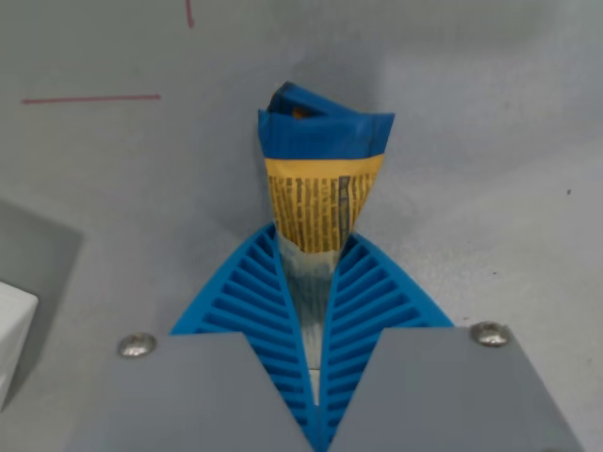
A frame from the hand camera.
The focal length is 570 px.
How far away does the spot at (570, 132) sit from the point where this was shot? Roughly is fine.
19 cm

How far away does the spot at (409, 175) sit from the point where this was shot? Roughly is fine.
20 cm

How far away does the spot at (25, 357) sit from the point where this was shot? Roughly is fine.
23 cm

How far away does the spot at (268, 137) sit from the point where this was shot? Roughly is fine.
15 cm

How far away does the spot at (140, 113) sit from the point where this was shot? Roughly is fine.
19 cm

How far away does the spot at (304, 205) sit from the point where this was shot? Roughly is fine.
15 cm

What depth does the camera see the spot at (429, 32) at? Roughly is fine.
18 cm

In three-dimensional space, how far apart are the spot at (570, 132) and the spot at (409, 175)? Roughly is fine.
5 cm

